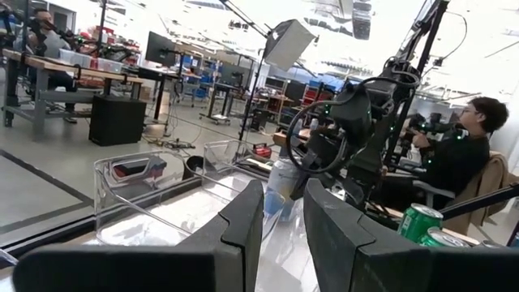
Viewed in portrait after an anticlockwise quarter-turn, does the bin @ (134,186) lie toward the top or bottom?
bottom
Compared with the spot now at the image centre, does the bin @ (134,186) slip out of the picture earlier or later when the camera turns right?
earlier
